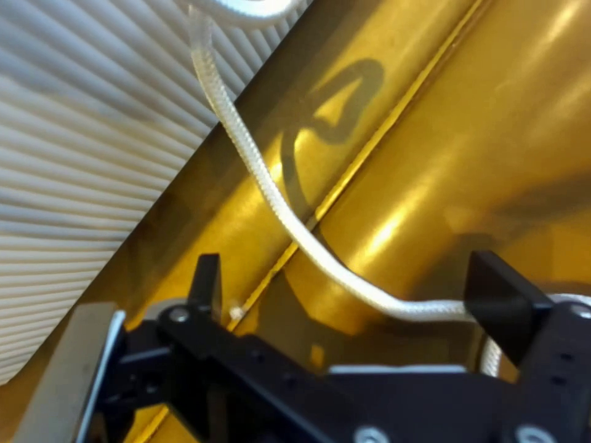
am i right that the big white box at pixel <25, 184> is further from camera than pixel <117, 358>
Write 1 for yes and 0 for no.
1
How far does pixel <385, 115> lie from the point of view of this shot (meters)?
around 0.200 m
Report the point-to-point distance between the big white box at pixel <25, 184> and pixel <228, 177>. In meters, please.
around 0.090 m
How far is pixel <405, 171> from me, looking through this camera (meters)?
around 0.197 m
Distance of pixel <282, 43> from the lens (meters)?
around 0.213 m
Range to pixel <117, 207> (meters)?
around 0.191 m
